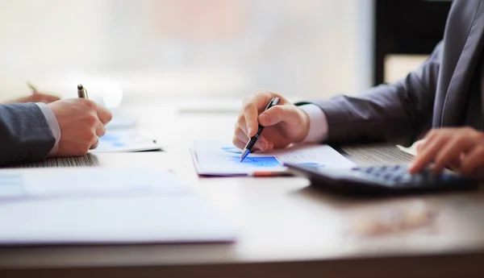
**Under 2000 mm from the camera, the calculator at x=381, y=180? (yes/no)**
yes

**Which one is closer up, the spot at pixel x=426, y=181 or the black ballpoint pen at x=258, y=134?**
the spot at pixel x=426, y=181

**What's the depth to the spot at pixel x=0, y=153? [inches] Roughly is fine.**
about 53 in

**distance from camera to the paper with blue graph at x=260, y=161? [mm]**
about 1391 mm

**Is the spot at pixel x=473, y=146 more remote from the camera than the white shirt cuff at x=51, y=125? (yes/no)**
no

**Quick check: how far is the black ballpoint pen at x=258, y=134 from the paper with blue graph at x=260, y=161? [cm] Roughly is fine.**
about 8 cm

